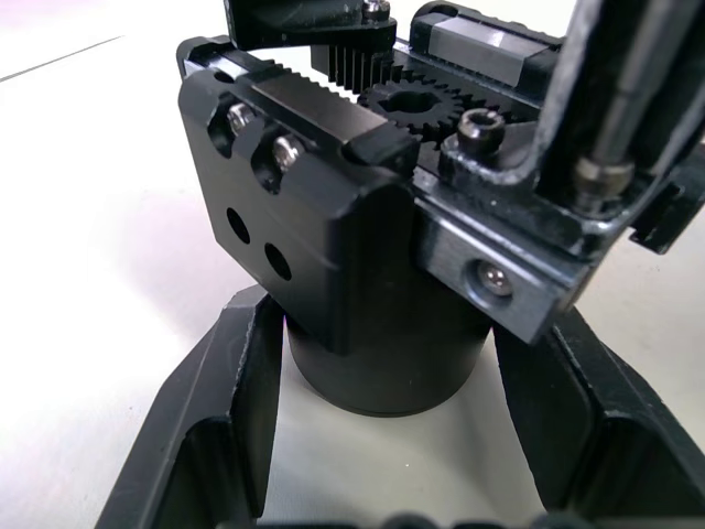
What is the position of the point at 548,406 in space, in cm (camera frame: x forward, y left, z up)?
(6.7, -3.1, -2.2)

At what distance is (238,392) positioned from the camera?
0.060 m

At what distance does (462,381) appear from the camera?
85mm

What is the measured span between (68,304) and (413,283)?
0.097m

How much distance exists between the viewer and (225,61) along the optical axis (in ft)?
0.220

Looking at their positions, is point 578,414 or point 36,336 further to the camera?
point 36,336

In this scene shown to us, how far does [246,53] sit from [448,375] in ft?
0.219

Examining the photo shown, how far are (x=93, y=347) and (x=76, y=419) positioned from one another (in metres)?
0.018

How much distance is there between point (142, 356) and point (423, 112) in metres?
0.084

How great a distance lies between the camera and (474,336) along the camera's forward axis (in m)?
0.081

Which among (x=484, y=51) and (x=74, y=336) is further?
(x=74, y=336)

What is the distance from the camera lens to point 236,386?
0.199ft

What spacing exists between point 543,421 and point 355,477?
39mm

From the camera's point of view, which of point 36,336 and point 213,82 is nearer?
point 213,82

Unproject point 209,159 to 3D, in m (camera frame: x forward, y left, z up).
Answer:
(0.065, 0.021, 0.016)

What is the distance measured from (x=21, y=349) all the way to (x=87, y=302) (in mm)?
17

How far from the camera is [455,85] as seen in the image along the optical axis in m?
0.067

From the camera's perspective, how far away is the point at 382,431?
0.091 m

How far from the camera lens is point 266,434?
0.237 ft

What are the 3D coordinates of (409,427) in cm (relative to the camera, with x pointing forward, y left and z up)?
(9.2, -1.2, -3.5)

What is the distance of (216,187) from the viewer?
0.221ft
